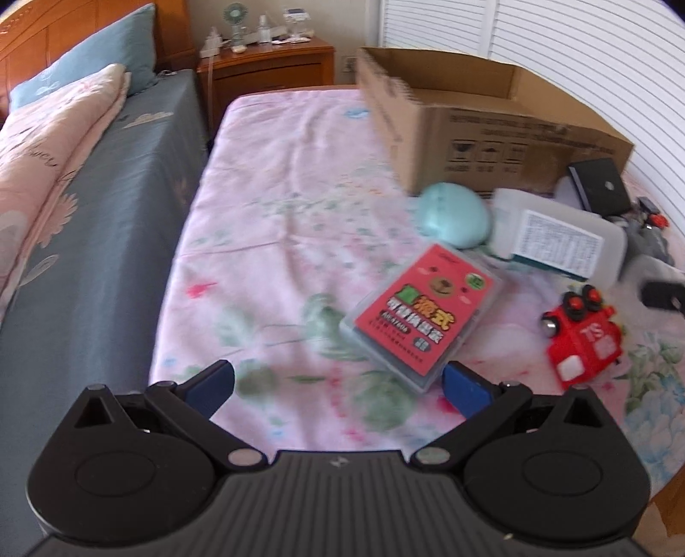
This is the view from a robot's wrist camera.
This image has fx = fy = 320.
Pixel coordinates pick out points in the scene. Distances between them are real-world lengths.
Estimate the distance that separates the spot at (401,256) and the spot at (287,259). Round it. Close to 3 inches.
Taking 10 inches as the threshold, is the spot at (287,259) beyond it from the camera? No.
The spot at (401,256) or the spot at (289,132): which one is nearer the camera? The spot at (401,256) is closer.
